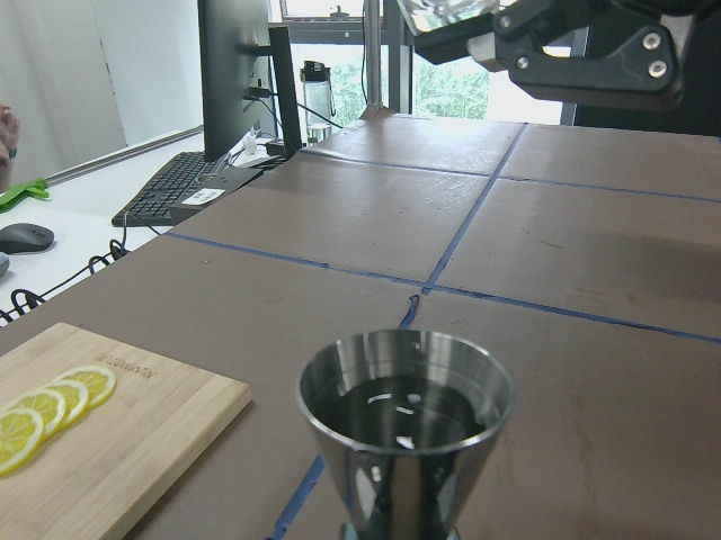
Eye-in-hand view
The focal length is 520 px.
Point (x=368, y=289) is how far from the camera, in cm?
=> approx. 61.1 cm
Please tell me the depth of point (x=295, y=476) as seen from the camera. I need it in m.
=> approx. 0.386 m
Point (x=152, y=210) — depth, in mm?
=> approx. 1042 mm
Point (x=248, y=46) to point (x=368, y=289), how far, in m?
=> approx. 0.670 m
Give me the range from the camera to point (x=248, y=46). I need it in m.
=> approx. 1.033 m
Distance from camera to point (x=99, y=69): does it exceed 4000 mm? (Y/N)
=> N
